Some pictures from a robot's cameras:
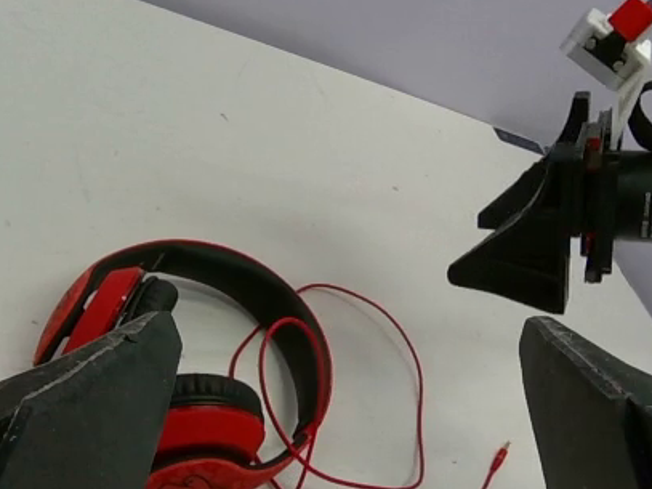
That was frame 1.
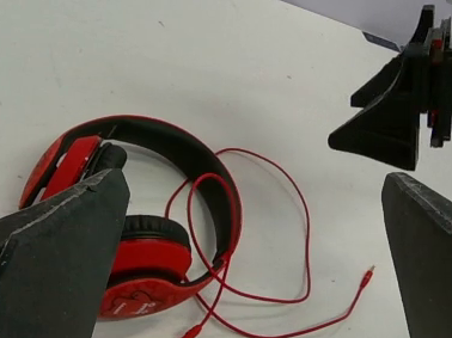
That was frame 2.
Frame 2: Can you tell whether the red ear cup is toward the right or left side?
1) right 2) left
2
